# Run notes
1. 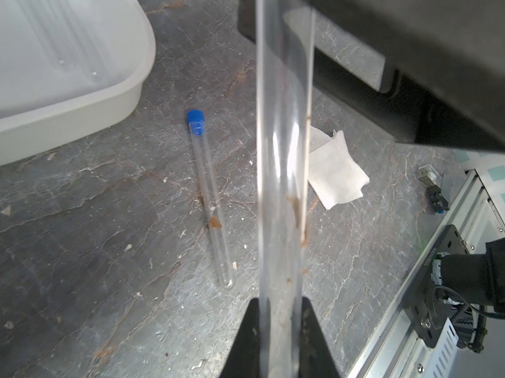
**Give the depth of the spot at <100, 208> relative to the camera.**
19.2 centimeters

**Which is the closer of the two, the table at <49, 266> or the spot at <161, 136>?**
The table at <49, 266>

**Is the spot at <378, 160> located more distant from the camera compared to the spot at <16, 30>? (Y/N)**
Y

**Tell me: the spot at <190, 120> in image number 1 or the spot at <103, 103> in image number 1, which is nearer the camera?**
The spot at <103, 103> in image number 1

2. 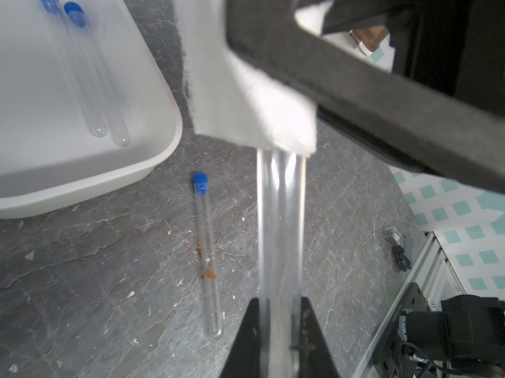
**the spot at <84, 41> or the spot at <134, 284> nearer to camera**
The spot at <134, 284>

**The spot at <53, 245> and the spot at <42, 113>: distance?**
11.2 centimeters

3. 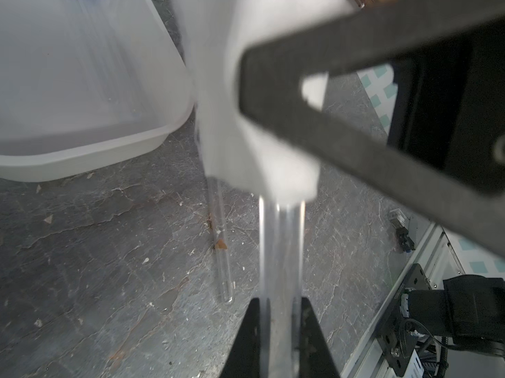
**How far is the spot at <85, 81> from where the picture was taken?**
23.6 centimeters

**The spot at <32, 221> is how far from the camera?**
19.0 centimeters

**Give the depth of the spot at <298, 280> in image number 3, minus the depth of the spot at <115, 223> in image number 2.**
-15.1 centimeters

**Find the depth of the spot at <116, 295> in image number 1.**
18.3 centimeters

